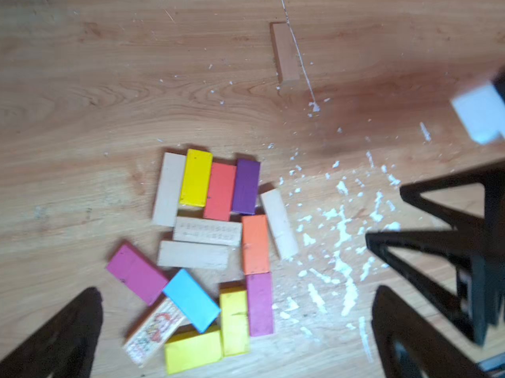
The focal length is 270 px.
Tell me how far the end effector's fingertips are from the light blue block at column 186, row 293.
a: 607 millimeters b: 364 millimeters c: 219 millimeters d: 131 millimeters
c: 219 millimeters

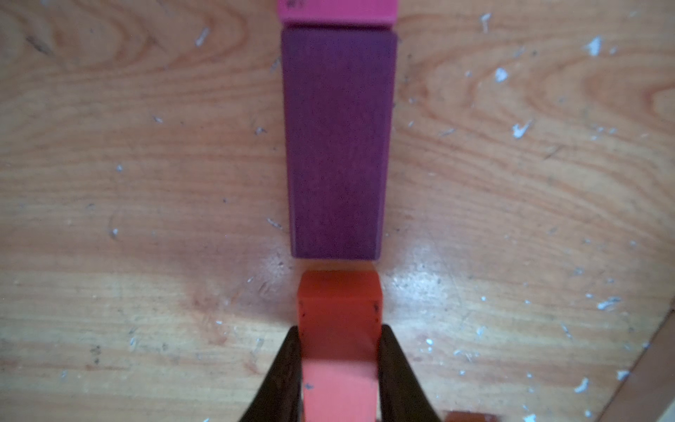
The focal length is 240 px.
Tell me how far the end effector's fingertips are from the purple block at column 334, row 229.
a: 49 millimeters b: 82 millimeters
a: 49 millimeters

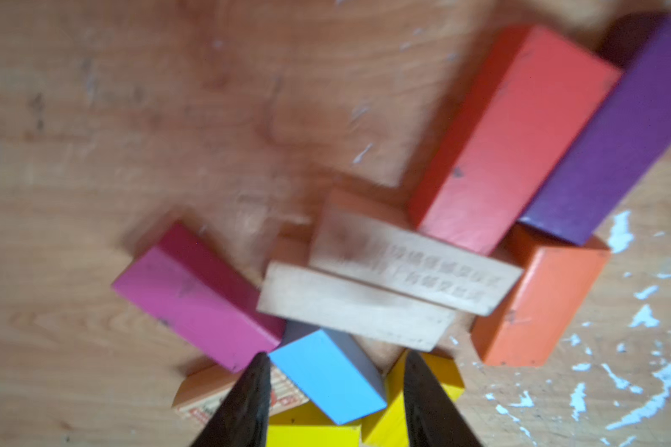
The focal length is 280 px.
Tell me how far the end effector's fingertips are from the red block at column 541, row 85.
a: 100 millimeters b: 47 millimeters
a: 100 millimeters

